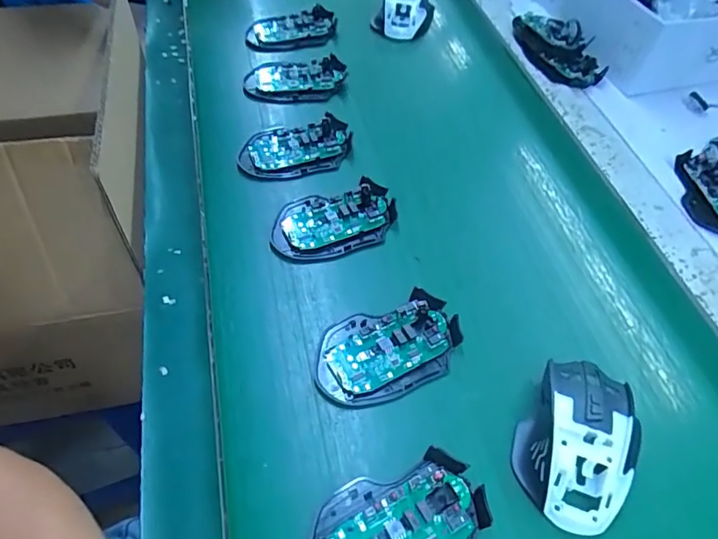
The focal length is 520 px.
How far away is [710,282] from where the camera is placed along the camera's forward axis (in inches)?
18.06

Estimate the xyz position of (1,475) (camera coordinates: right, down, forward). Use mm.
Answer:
(-225, 129, 318)

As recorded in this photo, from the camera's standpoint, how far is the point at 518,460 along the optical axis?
348 mm

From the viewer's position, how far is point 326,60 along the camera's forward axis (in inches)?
23.39

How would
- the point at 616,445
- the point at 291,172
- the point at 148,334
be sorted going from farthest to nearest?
1. the point at 291,172
2. the point at 148,334
3. the point at 616,445

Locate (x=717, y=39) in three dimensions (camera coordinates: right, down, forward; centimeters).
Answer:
(41.0, -26.2, 60.3)

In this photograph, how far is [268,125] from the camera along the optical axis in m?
0.554

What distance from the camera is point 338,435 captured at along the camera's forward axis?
35.9 centimetres

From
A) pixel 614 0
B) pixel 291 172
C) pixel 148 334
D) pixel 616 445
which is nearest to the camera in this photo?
pixel 616 445

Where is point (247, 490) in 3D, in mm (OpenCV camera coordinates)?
(-73, 144, 332)

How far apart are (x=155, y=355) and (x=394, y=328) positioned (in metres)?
0.181

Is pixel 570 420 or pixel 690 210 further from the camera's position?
pixel 690 210

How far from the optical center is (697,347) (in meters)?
0.420

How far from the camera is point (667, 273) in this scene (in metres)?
0.469

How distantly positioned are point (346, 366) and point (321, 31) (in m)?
0.473

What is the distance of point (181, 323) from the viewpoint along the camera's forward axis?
0.407 m

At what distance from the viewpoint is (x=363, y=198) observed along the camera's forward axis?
1.563 ft

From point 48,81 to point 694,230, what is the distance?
83.9cm

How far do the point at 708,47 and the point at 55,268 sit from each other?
74.7 cm

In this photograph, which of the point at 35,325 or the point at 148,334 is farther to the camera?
the point at 35,325

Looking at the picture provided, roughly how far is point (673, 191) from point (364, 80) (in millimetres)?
407

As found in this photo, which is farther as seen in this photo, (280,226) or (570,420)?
(280,226)

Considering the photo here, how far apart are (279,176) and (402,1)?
33.5cm
